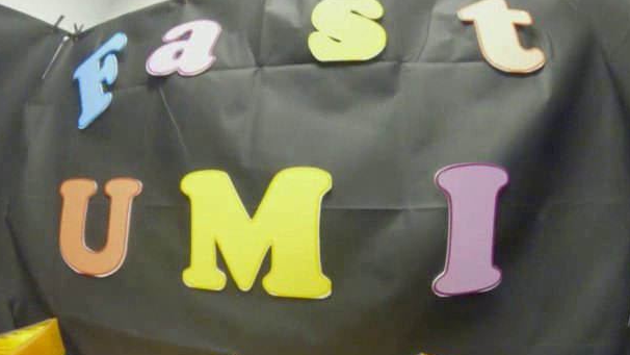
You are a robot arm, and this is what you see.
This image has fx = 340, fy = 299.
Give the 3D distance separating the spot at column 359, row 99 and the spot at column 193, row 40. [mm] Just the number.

534

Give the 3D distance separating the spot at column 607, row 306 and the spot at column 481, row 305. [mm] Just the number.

354

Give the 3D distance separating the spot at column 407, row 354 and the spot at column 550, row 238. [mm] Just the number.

429

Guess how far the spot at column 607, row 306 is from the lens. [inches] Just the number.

19.8

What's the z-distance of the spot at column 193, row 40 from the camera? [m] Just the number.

0.873

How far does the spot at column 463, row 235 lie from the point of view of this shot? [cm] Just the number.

62.0

